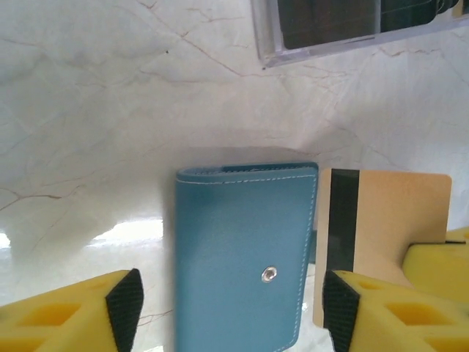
Aiming the tool tip at the card holder at <245, 215> without moving forward requires 0.6 centimeters to the right and 0.1 centimeters up.
The small metal snap stud at <269, 274> lies at roughly 14.3 centimeters from the camera.
Seen from the wrist camera, the small metal snap stud at <269, 274> is offset from the fingertips by 1.9 centimeters to the right.
Measured from the camera, the card holder at <245, 215> is 12.7 centimeters away.
